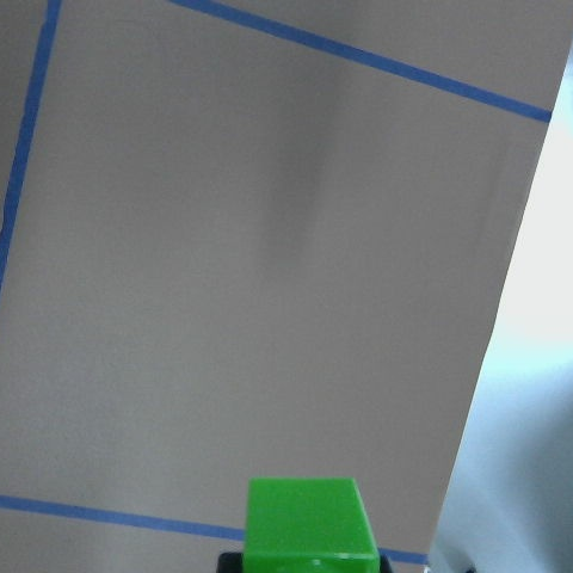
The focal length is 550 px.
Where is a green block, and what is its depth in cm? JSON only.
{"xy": [307, 524], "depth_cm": 13.8}
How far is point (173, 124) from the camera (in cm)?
41.2
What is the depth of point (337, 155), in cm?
43.5
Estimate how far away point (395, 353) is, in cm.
46.2
